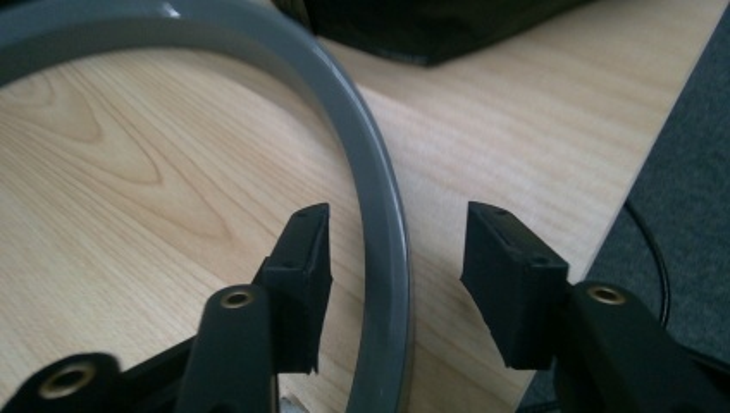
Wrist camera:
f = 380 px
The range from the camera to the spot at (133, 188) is 15.8 centimetres.
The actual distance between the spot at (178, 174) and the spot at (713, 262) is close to 98.5 centimetres.
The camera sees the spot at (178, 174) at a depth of 15.7 centimetres.
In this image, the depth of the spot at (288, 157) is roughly 15.4 centimetres.
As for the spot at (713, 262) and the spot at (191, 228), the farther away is the spot at (713, 262).
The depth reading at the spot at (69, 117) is 17.6 centimetres.
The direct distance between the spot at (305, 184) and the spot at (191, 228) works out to 4.8 centimetres.
